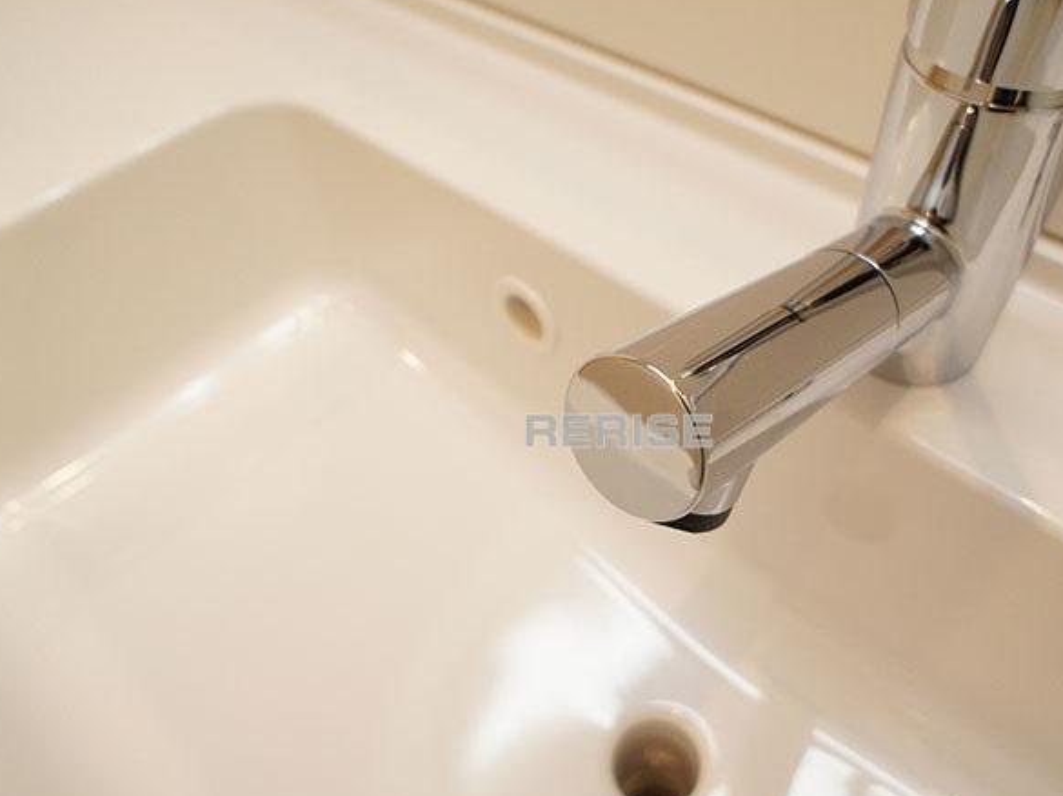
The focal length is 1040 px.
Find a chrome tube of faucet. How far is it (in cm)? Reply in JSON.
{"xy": [751, 369], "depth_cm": 22.6}
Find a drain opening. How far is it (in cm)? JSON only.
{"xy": [656, 766], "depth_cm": 38.9}
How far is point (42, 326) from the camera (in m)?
0.41
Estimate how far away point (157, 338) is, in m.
0.45
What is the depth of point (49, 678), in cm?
38.1
